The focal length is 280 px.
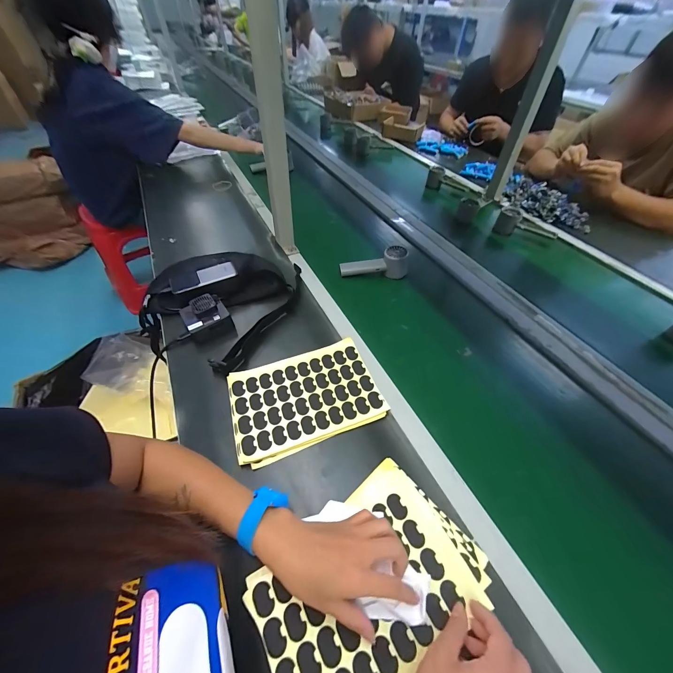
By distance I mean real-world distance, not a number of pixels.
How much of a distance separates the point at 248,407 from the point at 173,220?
3.164ft

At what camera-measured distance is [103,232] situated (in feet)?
4.391

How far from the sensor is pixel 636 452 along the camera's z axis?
0.440 meters

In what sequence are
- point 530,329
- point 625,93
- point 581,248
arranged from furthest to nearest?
point 625,93 > point 581,248 > point 530,329

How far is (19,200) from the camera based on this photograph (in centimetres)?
172.3

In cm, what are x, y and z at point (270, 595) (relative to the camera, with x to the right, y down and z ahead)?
(-7.1, 27.8, 30.6)

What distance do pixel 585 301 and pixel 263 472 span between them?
1192mm

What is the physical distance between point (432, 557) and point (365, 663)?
0.379 ft

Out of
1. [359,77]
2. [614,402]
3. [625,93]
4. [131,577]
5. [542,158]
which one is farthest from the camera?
[359,77]

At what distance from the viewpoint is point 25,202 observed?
5.660 feet

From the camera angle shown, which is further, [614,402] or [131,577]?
[614,402]

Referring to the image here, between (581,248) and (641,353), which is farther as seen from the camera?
(581,248)

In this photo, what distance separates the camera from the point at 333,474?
0.390 meters

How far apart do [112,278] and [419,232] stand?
163.2 cm

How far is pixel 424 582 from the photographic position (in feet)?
1.013

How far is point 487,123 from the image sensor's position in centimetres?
127.7

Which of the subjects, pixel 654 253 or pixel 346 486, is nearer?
pixel 346 486

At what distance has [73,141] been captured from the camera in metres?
1.042

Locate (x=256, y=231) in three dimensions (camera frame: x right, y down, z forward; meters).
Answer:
(-0.236, -0.312, 0.842)

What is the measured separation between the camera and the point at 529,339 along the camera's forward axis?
552mm

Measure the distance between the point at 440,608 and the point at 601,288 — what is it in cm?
111.3

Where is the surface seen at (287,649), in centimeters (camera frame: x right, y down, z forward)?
(-4.8, 30.7, 27.9)

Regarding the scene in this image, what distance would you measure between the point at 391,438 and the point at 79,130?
1.458 meters
